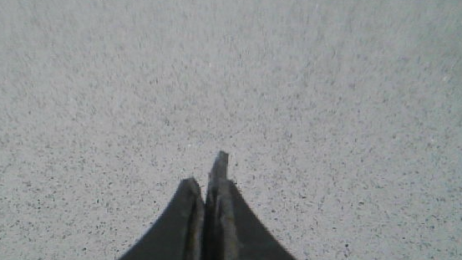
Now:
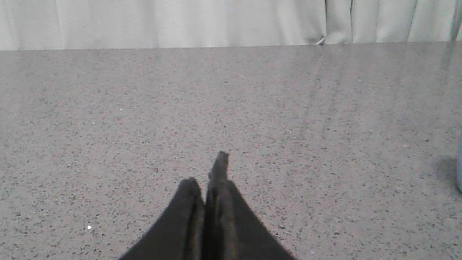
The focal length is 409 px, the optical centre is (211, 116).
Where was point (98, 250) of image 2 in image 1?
[113, 228]
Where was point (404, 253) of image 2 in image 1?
[432, 227]
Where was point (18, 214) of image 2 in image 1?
[28, 184]
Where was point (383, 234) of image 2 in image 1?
[410, 203]
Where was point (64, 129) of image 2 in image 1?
[63, 65]
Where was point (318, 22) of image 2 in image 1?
out of view
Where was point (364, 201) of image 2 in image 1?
[393, 159]
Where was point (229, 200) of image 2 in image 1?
on the gripper
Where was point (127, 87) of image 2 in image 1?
[127, 0]
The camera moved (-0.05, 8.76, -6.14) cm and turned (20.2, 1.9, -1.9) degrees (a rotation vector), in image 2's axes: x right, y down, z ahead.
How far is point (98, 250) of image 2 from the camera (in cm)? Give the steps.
Match in image 1: (113, 228)
Lens distortion: small
Without the rotation = (113, 228) rotated by (-20.2, -1.9, 1.9) degrees = (72, 405)
Disparity in y = 405 - 250 = 155 px
Pixels from centre = 405 - 116 = 289 px
Depth = (focal length × move down - pixels from centre × move ahead) / disparity = (409 × 8.76 - 289 × (-6.14)) / 155 = (3582.84 - (-1774.46)) / 155 = 5357.3 / 155 = 34.6 cm
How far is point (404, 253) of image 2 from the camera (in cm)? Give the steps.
Match in image 1: (432, 227)
Lens distortion: small
Without the rotation = (432, 227) rotated by (-20.2, -1.9, 1.9) degrees = (446, 411)
Disparity in y = 411 - 253 = 158 px
Pixels from centre = 411 - 116 = 295 px
Depth = (focal length × move down - pixels from centre × move ahead) / disparity = (409 × 8.76 - 295 × (-6.14)) / 158 = (3582.84 - (-1811.3)) / 158 = 5394.14 / 158 = 34.1 cm
